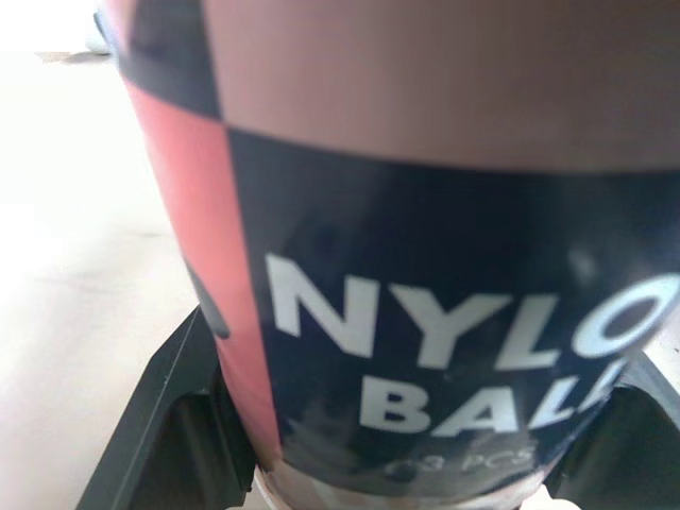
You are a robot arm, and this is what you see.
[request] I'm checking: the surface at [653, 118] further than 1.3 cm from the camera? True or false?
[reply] True
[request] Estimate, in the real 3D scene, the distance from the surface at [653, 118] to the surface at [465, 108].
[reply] 1.5 cm
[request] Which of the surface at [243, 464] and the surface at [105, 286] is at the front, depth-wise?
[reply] The surface at [243, 464]
